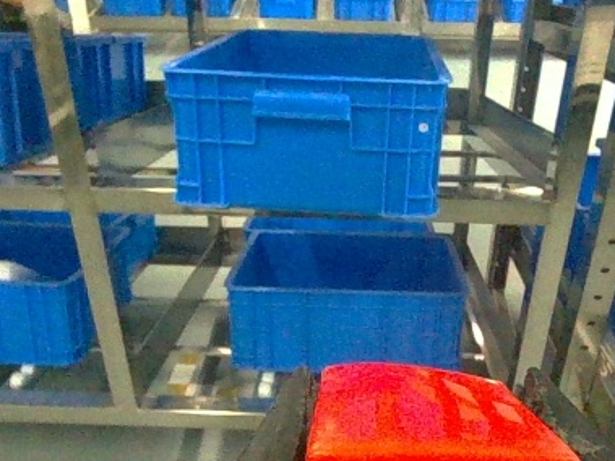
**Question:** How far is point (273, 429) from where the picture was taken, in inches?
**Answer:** 3.0

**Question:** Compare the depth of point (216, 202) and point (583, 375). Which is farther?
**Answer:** point (583, 375)

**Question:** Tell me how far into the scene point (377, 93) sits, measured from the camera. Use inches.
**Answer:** 27.8

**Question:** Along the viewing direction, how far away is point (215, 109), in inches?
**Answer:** 29.1

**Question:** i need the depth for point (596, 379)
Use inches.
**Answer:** 40.4

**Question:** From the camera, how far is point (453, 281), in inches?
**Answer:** 47.4

